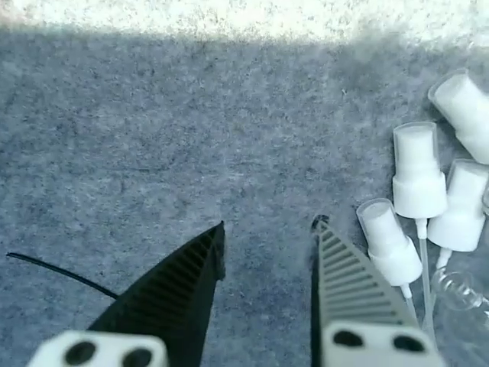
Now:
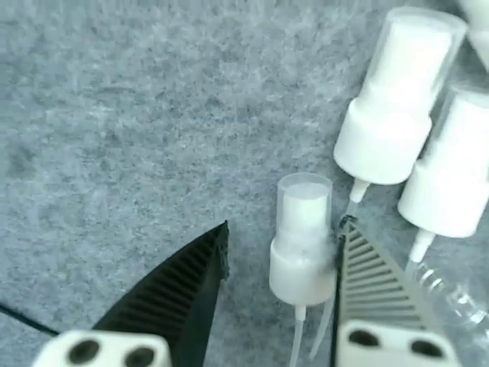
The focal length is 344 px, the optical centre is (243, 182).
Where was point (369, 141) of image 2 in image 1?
[406, 194]
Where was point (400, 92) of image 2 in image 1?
[423, 167]
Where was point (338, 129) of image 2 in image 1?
[383, 185]
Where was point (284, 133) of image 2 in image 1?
[349, 188]
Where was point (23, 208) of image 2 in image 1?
[174, 241]
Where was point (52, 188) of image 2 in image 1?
[196, 227]
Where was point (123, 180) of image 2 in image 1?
[243, 221]
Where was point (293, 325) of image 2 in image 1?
hidden
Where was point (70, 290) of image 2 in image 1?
hidden
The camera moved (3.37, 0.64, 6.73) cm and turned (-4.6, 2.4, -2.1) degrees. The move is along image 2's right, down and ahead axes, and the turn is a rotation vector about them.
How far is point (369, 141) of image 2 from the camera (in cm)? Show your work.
Same point in image 1: (406, 194)
Lens distortion: small
Without the rotation = (406, 194) rotated by (4.6, -2.4, 2.1) degrees = (389, 172)
Disparity in y = 172 - 141 = 31 px
Pixels from centre = 172 - 182 = -10 px
Depth = (focal length * move down - pixels from centre * move ahead) / disparity = (344 * 0.64 - (-10) * 6.73) / 31 = (220.16 - (-67.3)) / 31 = 287.46 / 31 = 9.3 cm
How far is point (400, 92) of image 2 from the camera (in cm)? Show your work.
Same point in image 1: (423, 167)
Lens distortion: small
Without the rotation = (423, 167) rotated by (4.6, -2.4, 2.1) degrees = (407, 146)
Disparity in y = 146 - 92 = 54 px
Pixels from centre = 146 - 182 = -36 px
Depth = (focal length * move down - pixels from centre * move ahead) / disparity = (344 * 0.64 - (-36) * 6.73) / 54 = (220.16 - (-242.28)) / 54 = 462.44 / 54 = 8.6 cm
